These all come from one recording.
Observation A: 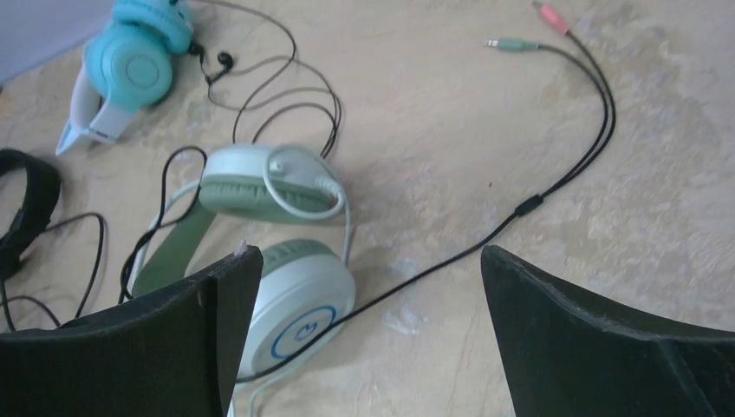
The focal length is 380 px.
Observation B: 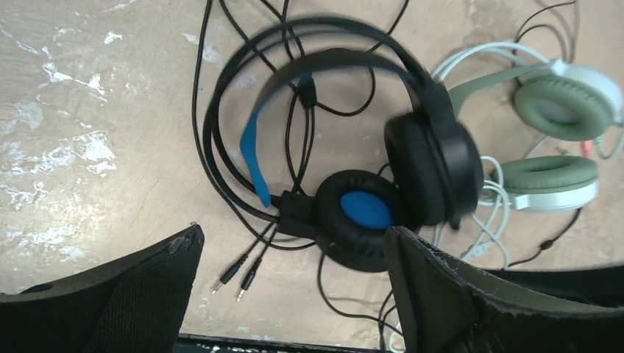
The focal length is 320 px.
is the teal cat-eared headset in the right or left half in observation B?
right
